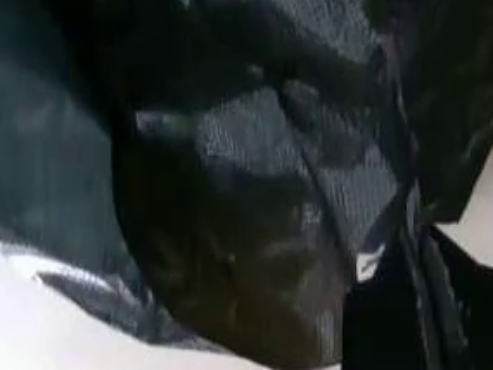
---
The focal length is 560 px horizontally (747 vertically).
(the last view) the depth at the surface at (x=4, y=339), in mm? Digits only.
540
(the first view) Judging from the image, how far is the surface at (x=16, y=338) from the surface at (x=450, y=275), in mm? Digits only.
496
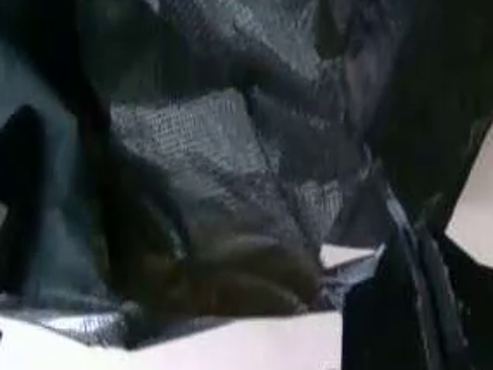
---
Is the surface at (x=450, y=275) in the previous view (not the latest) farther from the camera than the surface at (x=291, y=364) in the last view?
No.
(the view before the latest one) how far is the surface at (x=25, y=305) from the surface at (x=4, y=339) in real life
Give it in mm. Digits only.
54
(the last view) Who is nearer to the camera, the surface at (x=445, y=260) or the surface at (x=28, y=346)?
surface at (x=445, y=260)
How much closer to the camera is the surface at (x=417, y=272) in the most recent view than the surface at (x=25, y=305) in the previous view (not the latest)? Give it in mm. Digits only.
388
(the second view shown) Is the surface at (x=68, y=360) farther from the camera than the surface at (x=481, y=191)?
Yes.
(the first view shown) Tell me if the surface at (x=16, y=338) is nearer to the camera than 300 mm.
No.
